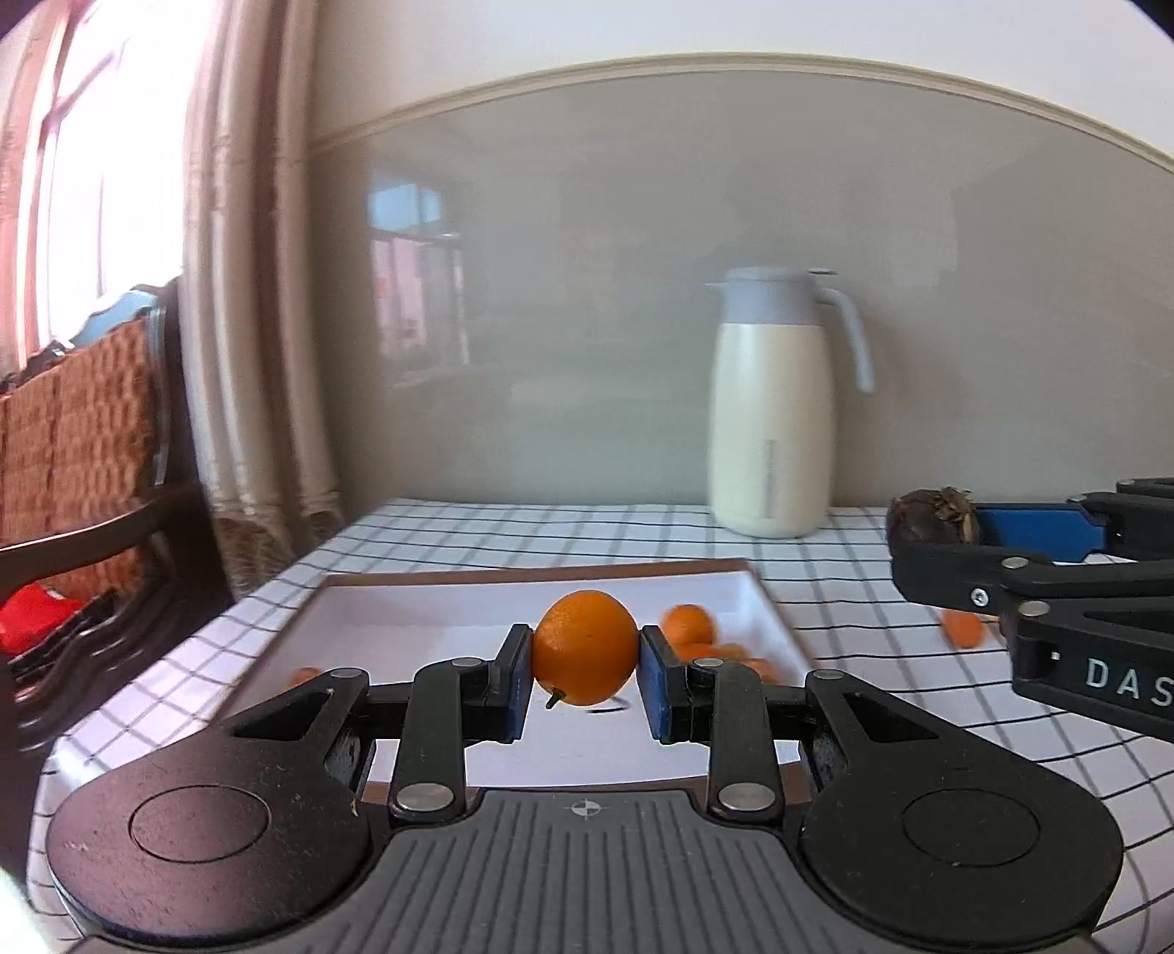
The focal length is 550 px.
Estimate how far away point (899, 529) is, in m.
0.159
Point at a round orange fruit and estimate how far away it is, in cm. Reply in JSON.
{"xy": [585, 643], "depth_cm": 14.0}
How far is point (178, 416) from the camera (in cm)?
65.8
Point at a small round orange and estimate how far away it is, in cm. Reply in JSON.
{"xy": [687, 624], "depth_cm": 34.2}
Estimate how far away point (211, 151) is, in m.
0.501
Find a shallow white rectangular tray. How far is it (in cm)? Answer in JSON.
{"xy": [385, 624], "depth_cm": 40.9}
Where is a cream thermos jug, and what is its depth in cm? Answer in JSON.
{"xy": [772, 409], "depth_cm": 50.2}
